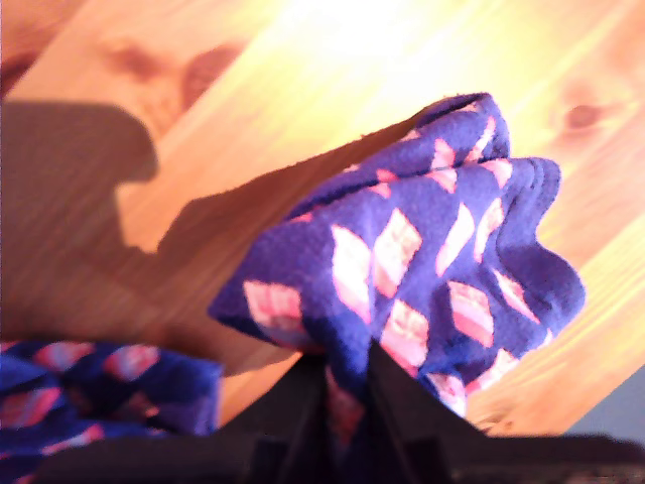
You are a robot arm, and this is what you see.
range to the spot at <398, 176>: 148 millimetres.
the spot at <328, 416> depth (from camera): 102 millimetres.
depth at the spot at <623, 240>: 240 millimetres.
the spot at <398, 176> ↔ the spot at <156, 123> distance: 98 millimetres.
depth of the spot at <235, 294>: 107 millimetres.
